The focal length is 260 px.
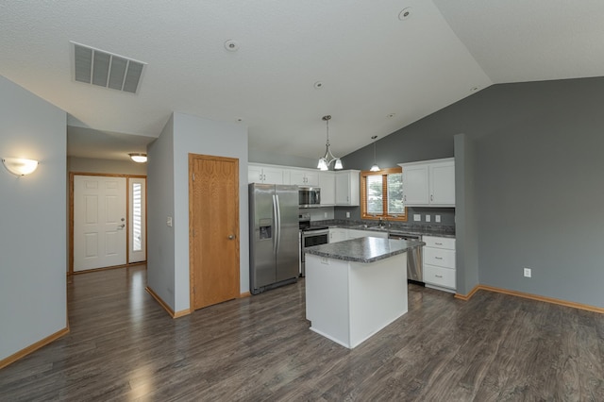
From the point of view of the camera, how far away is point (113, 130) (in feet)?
12.1

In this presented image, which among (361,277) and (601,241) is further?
(601,241)

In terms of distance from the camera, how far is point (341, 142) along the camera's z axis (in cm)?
566

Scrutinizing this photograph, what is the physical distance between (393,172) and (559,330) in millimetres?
3457

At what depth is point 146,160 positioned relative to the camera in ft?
16.8

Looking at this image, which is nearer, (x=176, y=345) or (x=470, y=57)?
(x=176, y=345)

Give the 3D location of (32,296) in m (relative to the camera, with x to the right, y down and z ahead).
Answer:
(-2.76, 0.98, 2.70)

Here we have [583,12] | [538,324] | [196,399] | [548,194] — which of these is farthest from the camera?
[548,194]

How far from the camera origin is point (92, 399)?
200cm

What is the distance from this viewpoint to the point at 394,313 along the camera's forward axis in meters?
3.28

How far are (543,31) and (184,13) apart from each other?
11.4 feet

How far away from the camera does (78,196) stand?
18.5ft

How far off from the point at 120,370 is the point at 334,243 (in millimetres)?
2458

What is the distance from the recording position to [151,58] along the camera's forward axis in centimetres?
252

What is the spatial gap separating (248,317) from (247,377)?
1184 mm

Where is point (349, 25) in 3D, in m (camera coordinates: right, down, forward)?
(0.46, -1.71, 2.55)

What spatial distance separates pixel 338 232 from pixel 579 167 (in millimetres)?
3824

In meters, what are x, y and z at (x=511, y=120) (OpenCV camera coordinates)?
(3.29, -1.27, 4.13)

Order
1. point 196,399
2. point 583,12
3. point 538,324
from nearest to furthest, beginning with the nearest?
point 196,399 < point 583,12 < point 538,324

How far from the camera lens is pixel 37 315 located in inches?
108

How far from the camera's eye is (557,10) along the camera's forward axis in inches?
93.7

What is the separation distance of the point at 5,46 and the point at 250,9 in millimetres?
2012

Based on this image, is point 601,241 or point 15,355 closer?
point 15,355
